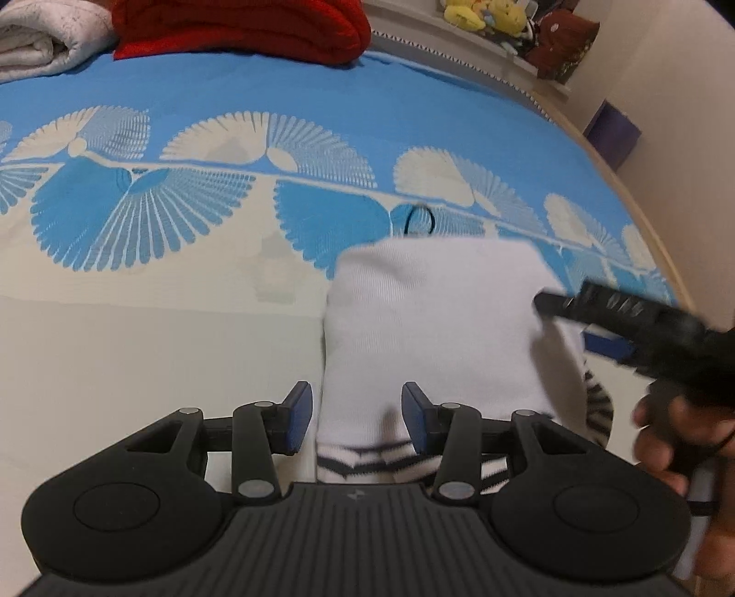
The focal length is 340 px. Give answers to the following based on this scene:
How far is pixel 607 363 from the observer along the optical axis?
38.9 cm

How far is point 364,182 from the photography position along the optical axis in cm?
41.8

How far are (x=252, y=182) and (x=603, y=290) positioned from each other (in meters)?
0.357

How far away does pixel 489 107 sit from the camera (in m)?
0.788

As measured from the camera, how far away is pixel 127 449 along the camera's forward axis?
2.53 inches

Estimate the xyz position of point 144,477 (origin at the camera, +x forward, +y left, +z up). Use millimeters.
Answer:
(54, 46, -36)

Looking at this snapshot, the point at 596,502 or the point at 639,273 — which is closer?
the point at 596,502

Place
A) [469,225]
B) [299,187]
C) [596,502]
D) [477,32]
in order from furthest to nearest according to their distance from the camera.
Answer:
[477,32] → [469,225] → [299,187] → [596,502]

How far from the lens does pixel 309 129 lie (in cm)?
45.3

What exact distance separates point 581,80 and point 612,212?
0.835 meters

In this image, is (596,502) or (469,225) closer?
(596,502)

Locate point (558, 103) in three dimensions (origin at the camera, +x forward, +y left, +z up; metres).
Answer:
(1.131, -0.873, 0.903)

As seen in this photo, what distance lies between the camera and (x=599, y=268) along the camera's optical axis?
512 mm

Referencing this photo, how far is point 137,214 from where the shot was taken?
0.286 meters

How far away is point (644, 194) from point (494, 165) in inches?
38.39

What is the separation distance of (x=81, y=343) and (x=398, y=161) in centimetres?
46.0

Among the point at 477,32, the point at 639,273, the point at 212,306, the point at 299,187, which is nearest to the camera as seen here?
the point at 212,306

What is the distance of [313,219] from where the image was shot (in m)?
0.355

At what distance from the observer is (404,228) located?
1.286 feet

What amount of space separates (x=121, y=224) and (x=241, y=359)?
0.641ft

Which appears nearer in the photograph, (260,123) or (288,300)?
(288,300)

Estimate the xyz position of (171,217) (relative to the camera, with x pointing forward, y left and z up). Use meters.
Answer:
(0.297, 0.194, 0.090)

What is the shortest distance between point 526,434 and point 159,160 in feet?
1.461
